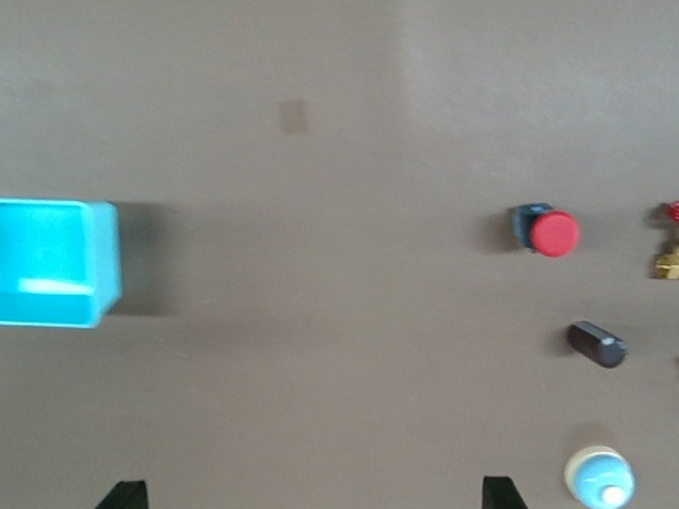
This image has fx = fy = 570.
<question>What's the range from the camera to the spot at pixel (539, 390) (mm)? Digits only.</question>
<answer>566</answer>
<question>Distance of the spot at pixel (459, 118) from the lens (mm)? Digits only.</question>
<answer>518</answer>
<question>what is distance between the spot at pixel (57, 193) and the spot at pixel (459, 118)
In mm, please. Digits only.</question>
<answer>380</answer>
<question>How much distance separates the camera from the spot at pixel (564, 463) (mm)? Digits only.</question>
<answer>581</answer>
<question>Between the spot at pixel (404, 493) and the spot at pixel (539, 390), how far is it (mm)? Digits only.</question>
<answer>180</answer>
